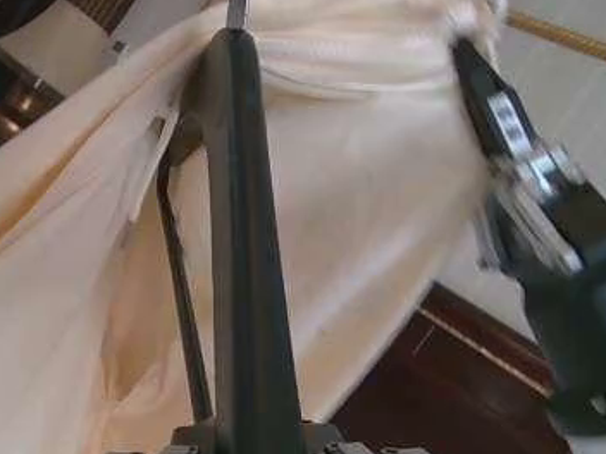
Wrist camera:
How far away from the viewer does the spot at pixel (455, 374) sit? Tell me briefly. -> The spot at pixel (455, 374) is at a depth of 1.799 meters.
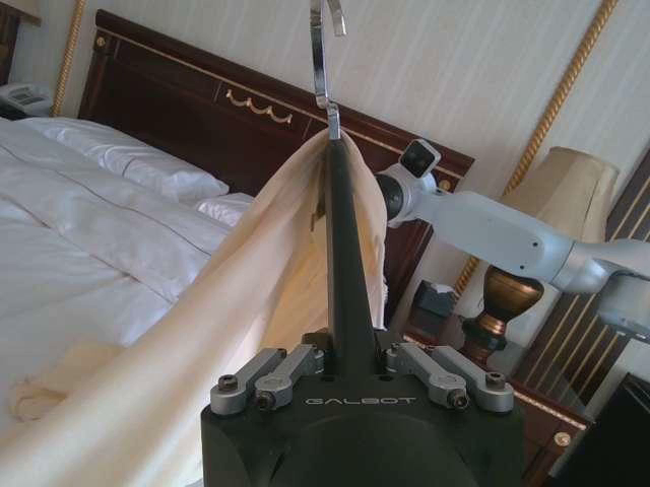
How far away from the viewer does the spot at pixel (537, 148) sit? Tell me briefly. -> The spot at pixel (537, 148) is at a depth of 1.567 meters.
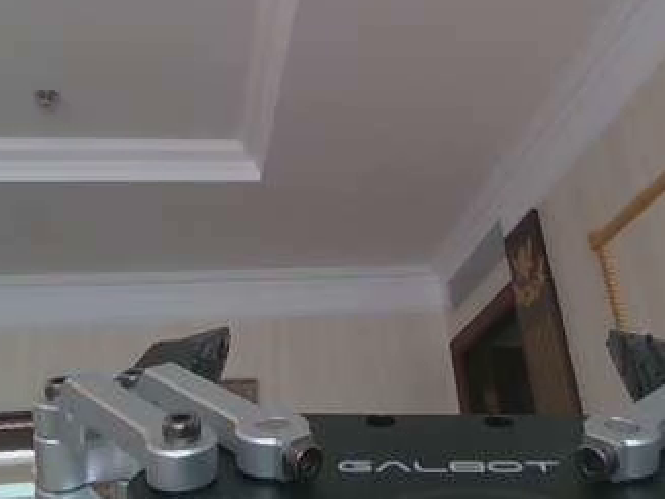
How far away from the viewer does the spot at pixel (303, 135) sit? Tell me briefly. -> The spot at pixel (303, 135) is at a depth of 2.816 meters.
